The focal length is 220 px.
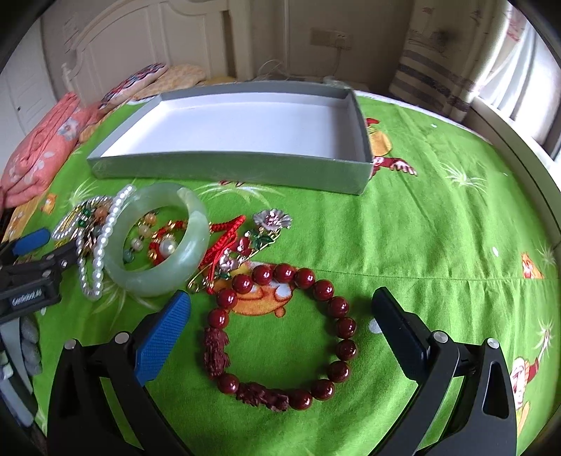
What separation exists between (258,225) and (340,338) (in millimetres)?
80

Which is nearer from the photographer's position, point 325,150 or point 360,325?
point 360,325

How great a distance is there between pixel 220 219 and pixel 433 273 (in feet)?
0.495

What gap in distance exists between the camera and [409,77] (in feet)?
1.518

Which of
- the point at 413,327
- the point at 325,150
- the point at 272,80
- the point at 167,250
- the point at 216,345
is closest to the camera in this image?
the point at 413,327

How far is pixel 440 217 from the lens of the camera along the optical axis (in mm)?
143

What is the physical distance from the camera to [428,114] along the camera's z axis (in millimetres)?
276

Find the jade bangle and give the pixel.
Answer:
(158,242)

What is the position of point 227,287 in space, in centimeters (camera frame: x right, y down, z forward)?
(-3.1, 3.1, 11.7)

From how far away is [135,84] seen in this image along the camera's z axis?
567 mm

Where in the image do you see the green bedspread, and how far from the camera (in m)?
[438, 228], 0.137 m

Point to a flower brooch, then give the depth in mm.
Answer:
(272,219), 129 mm

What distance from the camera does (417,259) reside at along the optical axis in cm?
12.4

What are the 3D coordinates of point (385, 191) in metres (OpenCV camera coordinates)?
(0.085, -0.033, 0.160)

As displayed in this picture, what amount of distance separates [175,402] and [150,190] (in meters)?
0.135

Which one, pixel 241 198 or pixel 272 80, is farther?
pixel 272 80

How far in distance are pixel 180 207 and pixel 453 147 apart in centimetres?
34.3

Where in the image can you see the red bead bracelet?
[281, 337]

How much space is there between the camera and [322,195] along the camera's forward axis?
0.157 m

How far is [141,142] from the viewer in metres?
0.214

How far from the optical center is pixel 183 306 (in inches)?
3.83
